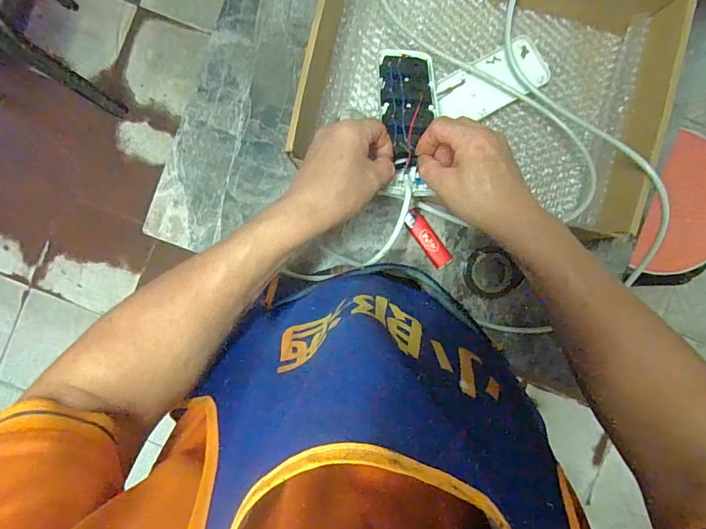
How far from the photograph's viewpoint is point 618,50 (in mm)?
509

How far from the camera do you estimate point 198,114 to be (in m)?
0.535

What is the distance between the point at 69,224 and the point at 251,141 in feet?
3.299

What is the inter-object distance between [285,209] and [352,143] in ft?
0.261

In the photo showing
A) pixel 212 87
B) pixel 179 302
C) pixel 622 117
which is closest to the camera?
pixel 179 302

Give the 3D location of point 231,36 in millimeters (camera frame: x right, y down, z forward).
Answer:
(-152, -287, 532)

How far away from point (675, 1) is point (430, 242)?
1.172 ft

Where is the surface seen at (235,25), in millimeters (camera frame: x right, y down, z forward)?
(-147, -300, 533)

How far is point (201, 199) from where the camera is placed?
538 millimetres

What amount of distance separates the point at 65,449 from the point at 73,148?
1285mm

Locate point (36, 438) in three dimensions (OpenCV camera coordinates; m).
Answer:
(-0.169, 0.093, 0.228)

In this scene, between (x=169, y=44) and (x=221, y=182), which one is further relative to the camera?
(x=169, y=44)

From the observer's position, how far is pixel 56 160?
124.7 cm

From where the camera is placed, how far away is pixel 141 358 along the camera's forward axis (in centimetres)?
28.4

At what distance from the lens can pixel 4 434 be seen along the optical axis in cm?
22.7

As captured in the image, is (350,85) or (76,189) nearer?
(350,85)

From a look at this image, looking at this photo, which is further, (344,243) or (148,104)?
(148,104)

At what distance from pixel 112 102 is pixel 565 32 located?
3.979ft

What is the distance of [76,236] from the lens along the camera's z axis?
125.5 centimetres

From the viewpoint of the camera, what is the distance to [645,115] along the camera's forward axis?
44.4 centimetres

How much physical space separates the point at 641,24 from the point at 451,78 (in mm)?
218

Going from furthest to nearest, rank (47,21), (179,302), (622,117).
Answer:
(47,21) → (622,117) → (179,302)

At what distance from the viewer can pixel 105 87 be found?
4.020 feet
